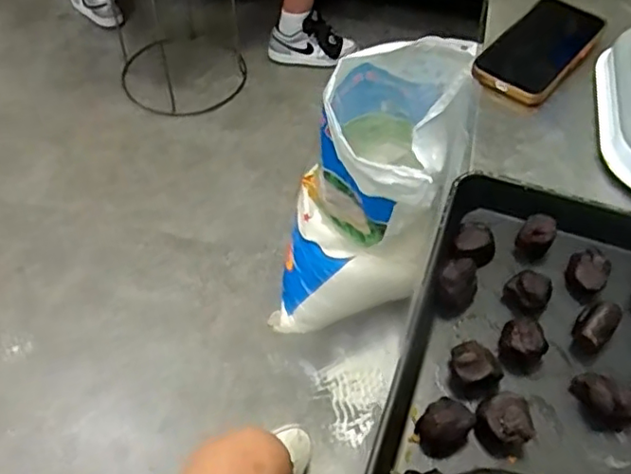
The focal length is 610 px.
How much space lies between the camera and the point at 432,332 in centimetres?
41.3

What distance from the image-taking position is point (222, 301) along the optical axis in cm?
128.9

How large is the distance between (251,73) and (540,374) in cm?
139.8

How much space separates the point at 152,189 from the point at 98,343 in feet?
1.317

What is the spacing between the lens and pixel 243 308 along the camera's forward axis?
4.220ft

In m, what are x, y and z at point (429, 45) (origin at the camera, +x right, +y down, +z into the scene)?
(0.153, -0.257, 0.818)

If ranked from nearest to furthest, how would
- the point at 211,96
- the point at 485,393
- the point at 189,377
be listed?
the point at 485,393
the point at 189,377
the point at 211,96

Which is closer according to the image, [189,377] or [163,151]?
[189,377]

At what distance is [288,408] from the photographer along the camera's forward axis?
1154 mm

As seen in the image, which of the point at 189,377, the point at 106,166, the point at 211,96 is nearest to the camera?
the point at 189,377

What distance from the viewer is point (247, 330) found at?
49.48 inches

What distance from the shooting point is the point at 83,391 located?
1.157 meters

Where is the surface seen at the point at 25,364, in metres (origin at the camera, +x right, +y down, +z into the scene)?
(-0.563, 0.247, 1.181)

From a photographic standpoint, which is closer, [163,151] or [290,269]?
[290,269]

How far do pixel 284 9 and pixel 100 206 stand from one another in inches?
29.42

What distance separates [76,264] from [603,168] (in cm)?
106.2

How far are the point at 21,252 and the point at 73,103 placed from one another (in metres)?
0.417

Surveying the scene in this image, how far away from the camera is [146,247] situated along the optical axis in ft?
4.403

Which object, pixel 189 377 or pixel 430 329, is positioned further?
pixel 189 377

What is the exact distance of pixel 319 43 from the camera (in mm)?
1665

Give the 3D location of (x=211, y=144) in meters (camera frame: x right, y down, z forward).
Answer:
(-0.261, -0.233, 1.535)

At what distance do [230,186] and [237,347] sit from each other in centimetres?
42.2

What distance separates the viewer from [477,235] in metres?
0.446
